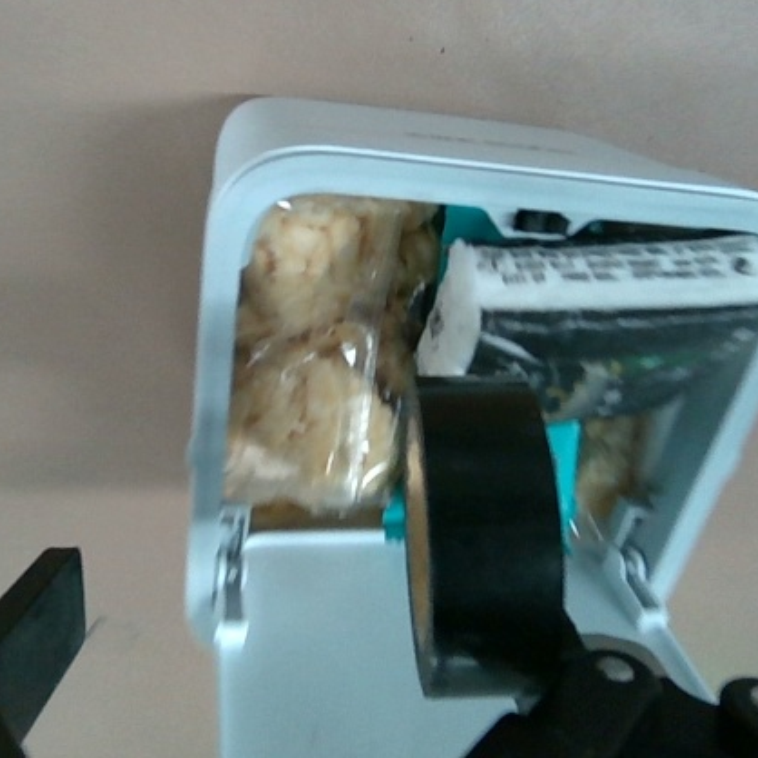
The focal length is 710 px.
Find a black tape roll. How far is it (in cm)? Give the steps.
Position in the image: (483, 530)
Endpoints: (460, 378), (502, 692)
Apparent span = sqrt((502 - 460)^2 + (692 - 378)^2) = 317 px
Real span: about 5.4 cm
Distance from the camera = focal length * real span / apparent span = 710 * 5.4 / 317 = 12.1 cm
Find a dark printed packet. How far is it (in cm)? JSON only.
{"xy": [637, 325], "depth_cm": 15.2}
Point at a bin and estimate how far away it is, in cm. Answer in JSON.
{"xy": [223, 249], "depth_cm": 14.7}
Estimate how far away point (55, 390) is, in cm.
28.8
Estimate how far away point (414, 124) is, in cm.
21.2
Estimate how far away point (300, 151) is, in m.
0.14
